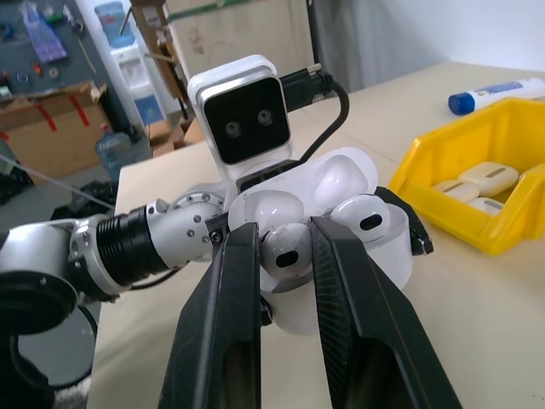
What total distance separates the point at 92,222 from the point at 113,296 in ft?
0.203

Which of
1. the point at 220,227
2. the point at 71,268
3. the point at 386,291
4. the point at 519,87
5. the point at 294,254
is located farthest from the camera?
the point at 519,87

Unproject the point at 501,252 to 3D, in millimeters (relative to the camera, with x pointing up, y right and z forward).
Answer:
(-42, 213, 300)

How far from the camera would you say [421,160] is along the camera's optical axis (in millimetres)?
357

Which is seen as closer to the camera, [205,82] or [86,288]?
[205,82]

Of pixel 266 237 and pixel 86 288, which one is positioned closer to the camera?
pixel 266 237

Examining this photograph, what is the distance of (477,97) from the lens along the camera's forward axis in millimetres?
558

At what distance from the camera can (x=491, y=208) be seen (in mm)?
317

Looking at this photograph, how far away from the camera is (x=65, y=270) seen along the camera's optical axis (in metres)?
0.241

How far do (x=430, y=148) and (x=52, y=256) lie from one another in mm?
365

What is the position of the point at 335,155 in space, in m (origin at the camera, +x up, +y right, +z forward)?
(0.018, 0.024, 0.120)

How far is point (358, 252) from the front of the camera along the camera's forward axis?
7.4 cm

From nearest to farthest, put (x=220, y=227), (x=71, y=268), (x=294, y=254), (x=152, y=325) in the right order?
(x=294, y=254), (x=220, y=227), (x=71, y=268), (x=152, y=325)

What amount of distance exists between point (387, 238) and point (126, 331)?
318 millimetres

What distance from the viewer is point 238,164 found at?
0.190 meters

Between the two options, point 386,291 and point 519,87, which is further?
point 519,87

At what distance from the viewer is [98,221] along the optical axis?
26.3 cm

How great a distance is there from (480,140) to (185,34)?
91.4 cm

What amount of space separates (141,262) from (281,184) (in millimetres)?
176

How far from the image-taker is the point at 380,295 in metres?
0.065

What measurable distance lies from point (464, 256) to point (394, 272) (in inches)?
9.66

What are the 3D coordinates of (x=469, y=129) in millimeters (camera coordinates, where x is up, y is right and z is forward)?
(87, 231, 377)

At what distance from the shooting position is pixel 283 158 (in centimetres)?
20.0
